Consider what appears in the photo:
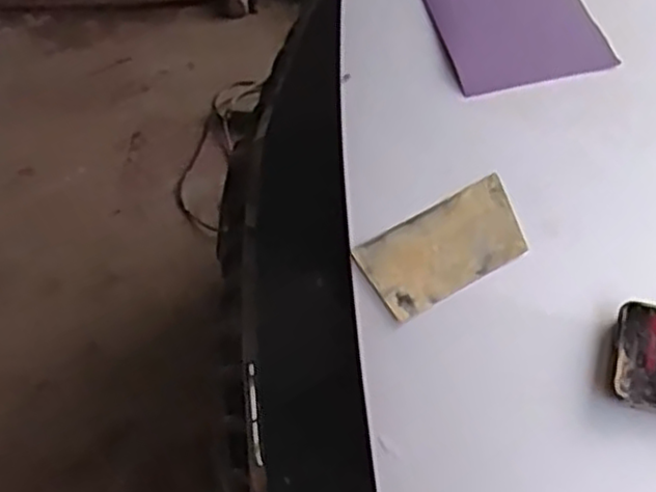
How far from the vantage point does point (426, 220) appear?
1.901 ft

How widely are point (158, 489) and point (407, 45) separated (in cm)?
119.1

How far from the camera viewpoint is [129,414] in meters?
1.639

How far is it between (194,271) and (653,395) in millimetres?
1476

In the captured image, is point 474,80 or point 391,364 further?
point 474,80

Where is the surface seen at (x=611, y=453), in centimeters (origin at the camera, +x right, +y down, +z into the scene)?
(18.7, 13.6, 46.9)

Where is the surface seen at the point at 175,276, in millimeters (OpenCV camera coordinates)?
(-370, 78, 1851)

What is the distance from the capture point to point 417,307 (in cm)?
54.0

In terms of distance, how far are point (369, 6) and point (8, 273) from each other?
1.499 meters

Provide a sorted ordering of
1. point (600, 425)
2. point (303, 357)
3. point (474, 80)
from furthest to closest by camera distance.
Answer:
point (303, 357), point (474, 80), point (600, 425)

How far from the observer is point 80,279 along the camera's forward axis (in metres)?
1.884

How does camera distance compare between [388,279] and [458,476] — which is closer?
[458,476]

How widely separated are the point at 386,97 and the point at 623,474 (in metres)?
0.361

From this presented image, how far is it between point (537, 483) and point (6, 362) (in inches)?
60.03

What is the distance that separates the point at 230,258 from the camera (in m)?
0.901

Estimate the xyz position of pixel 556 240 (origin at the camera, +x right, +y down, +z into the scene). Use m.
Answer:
(0.171, -0.004, 0.552)

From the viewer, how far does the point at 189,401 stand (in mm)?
1638

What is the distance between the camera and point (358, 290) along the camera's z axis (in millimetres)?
550

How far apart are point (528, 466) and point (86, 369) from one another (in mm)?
1379

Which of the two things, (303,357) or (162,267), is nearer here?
(303,357)

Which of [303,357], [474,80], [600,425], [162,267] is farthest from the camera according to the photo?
[162,267]

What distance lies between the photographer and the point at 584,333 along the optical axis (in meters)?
0.508

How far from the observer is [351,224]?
584 mm
